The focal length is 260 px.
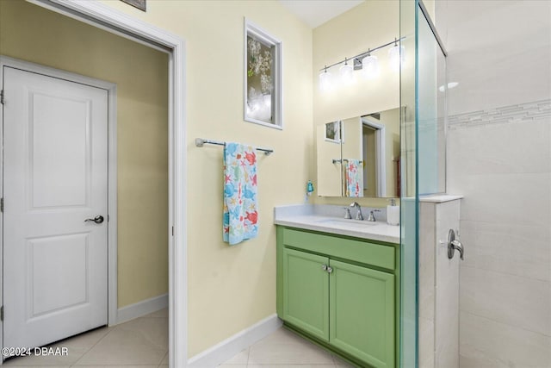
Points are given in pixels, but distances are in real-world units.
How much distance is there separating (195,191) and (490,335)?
194 cm

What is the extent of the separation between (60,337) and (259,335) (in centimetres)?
152

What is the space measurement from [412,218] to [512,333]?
122cm

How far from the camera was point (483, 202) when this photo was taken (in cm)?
151

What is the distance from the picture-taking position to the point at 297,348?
1856 millimetres

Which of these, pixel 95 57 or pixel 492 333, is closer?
pixel 492 333

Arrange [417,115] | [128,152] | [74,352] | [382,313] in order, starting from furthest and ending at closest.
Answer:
[128,152] → [74,352] → [382,313] → [417,115]

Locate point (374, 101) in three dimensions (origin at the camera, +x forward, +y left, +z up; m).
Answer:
(2.09, -0.81, 0.67)

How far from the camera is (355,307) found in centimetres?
160

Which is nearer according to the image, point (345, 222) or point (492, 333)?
point (492, 333)

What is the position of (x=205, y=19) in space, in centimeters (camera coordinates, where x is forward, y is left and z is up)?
(166, 45, 106)

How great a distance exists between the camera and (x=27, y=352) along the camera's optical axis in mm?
1805

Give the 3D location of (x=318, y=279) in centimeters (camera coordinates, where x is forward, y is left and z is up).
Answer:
(181, -30, -67)

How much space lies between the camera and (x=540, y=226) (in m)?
1.33

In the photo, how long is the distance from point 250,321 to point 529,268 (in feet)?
5.69

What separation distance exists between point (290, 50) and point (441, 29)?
1.15 m

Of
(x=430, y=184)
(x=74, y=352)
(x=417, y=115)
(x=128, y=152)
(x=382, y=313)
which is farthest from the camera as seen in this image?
(x=128, y=152)

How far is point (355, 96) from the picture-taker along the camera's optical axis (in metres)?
2.22

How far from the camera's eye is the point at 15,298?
178cm

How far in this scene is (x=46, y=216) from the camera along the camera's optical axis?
1.90 m

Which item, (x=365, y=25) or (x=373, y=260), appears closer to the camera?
(x=373, y=260)

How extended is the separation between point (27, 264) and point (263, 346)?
178 cm

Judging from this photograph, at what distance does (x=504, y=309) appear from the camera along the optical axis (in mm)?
1442
